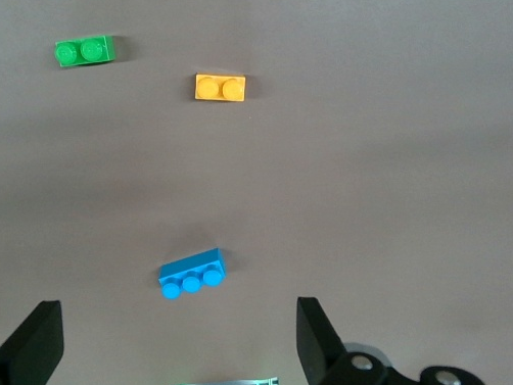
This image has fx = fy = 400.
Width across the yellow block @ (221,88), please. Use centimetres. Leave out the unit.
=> 3.2
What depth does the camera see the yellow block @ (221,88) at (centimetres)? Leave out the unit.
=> 50.4
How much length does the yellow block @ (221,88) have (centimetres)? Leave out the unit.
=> 6.1
